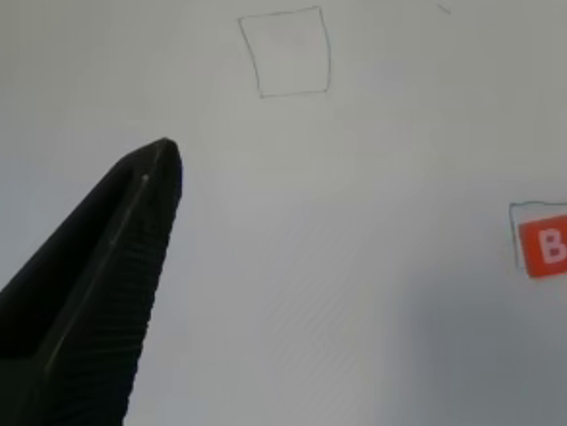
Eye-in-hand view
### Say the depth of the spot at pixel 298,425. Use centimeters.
36.4

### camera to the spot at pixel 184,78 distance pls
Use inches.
14.7

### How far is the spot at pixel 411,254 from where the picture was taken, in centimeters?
34.8

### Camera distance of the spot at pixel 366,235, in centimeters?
35.3

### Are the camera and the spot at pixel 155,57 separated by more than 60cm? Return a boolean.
False

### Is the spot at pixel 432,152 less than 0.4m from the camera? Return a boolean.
True

